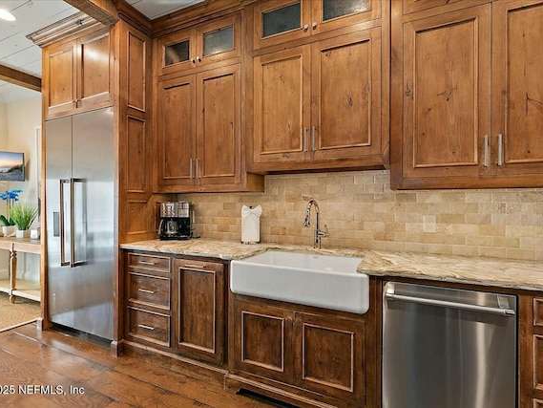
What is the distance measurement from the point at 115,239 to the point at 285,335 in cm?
170

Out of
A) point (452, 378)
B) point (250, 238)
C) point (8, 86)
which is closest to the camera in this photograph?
point (452, 378)

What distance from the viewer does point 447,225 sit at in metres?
2.12

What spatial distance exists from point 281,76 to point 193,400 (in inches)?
92.1

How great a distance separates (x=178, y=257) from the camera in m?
2.44

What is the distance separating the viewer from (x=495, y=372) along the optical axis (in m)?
1.45

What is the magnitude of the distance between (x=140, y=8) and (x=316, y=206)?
2.28 metres

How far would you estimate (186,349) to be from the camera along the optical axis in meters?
2.39

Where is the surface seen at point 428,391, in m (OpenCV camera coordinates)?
(0.81, 0.97, 1.58)

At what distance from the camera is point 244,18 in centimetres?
252

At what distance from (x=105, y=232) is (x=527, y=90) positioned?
3195 millimetres

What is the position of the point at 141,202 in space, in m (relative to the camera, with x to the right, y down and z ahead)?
(-1.19, -0.02, 2.93)

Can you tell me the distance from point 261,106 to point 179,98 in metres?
0.89

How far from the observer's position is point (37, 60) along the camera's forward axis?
366cm

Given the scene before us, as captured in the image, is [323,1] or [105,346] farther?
[105,346]

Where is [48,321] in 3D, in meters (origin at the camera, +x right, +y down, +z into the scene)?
(-2.26, 1.19, 3.27)

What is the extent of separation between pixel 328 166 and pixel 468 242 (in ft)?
3.51

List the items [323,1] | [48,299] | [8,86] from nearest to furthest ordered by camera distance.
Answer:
1. [323,1]
2. [48,299]
3. [8,86]

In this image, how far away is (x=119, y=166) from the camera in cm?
272

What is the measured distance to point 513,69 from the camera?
167 cm

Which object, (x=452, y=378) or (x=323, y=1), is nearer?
(x=452, y=378)

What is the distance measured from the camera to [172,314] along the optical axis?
8.14ft

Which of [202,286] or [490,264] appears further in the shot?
[202,286]
